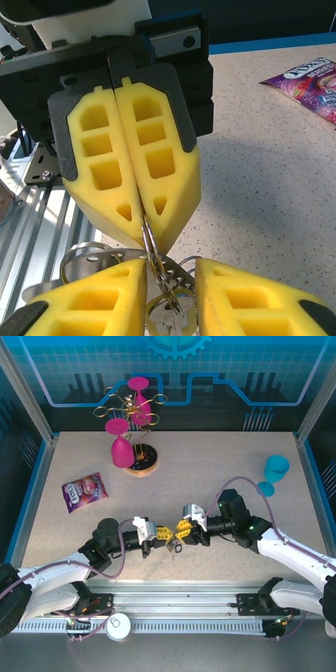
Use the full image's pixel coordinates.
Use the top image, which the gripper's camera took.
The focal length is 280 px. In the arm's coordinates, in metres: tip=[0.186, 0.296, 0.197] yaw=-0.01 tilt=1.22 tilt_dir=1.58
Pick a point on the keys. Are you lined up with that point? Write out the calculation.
Keys: at (171, 320)
Going straight down, the gripper lands at: (172, 282)
Error right in the picture ≈ -0.002 m
Error up in the picture ≈ -0.008 m
Picture right, in the arm's axes = (cos(yaw), sin(yaw)) = (cos(-0.01), sin(-0.01)) = (1.000, -0.010)
Picture up, in the arm's axes = (-sin(yaw), cos(yaw)) = (0.010, 1.000)
Move = error right × picture right + error up × picture up = -0.002 × (1.000, -0.010) + (-0.008) × (0.010, 1.000) = (-0.002, -0.008) m
Goal = tip + move = (0.186, 0.296) + (-0.002, -0.008) = (0.184, 0.288) m
Distance to move = √((-0.002)² + (-0.008)²) = 0.008 m
Lined up (within 0.02 m)? 0.008 < 0.02, so yes
